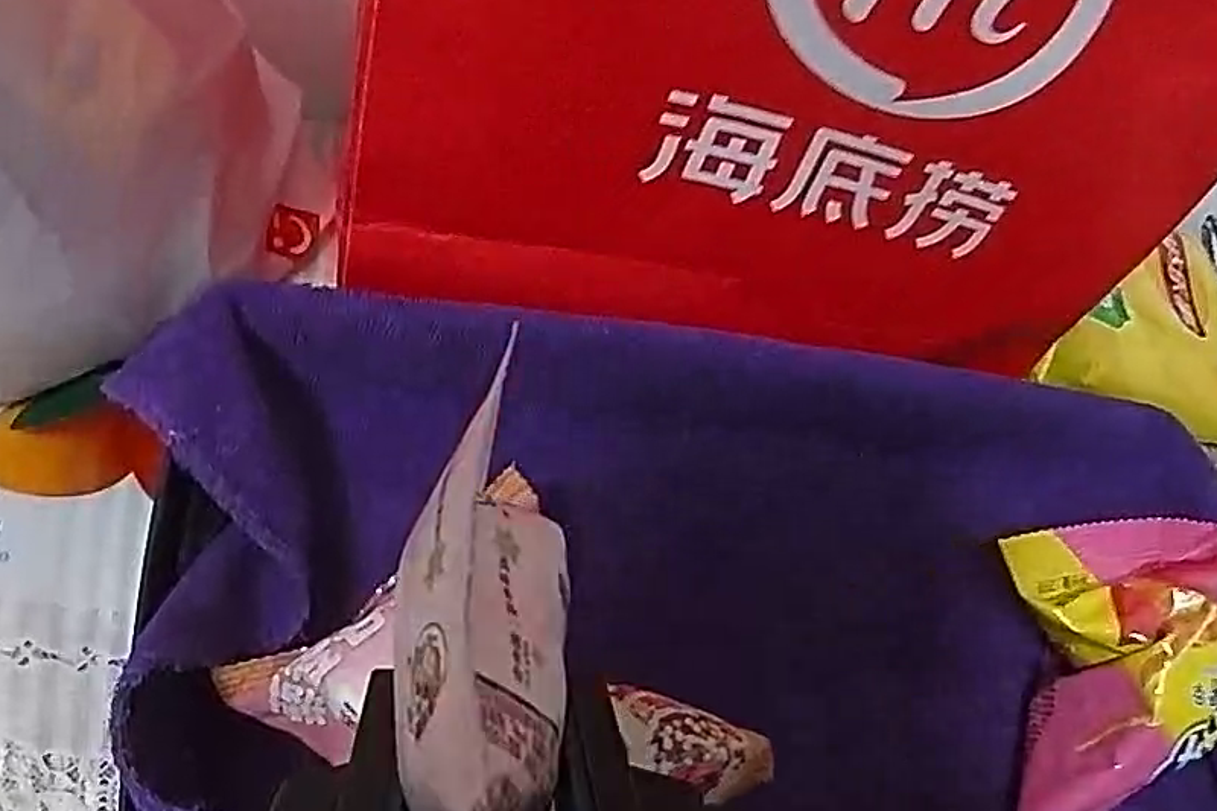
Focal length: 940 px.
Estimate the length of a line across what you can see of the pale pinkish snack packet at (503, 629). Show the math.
Physical span ≈ 2.1 cm
Endpoints: (390, 630), (566, 629)
Span in the image = √((566 − 390)² + (630 − 629)²) = 176 px
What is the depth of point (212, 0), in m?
0.210
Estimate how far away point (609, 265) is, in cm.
23.1
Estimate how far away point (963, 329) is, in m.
0.244
